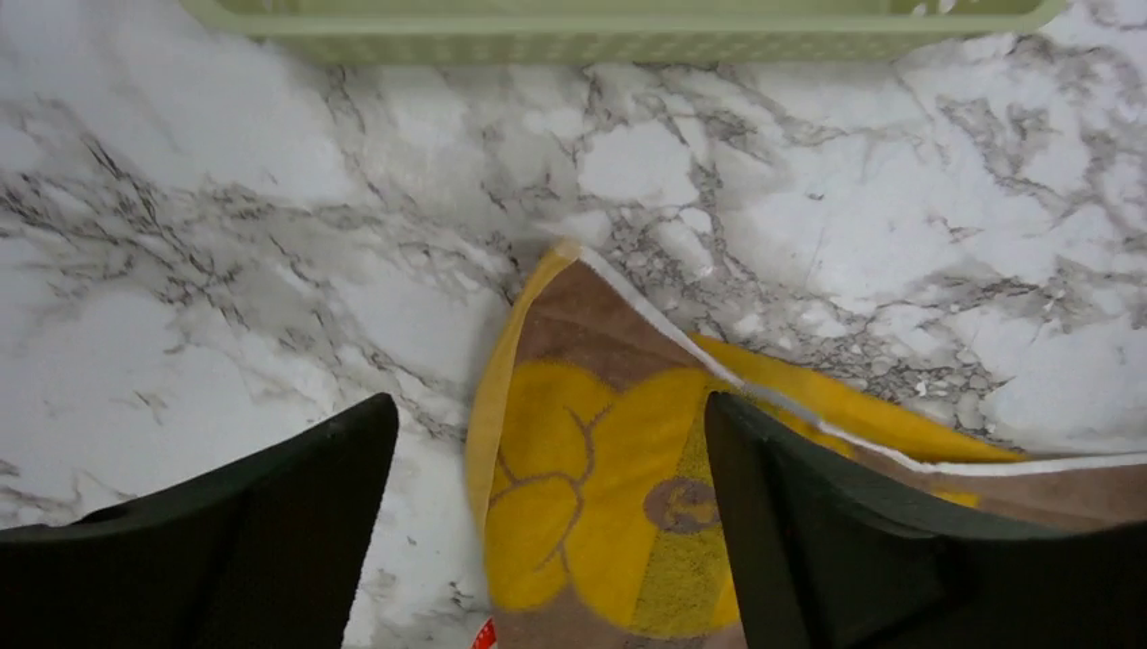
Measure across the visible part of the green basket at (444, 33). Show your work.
True size ≈ 25.9 cm
Edges: (238, 32), (985, 32)
Size in the image = 985 − 238 = 747 px
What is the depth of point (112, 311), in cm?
25.6
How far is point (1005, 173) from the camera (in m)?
0.305
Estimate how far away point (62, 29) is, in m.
0.232
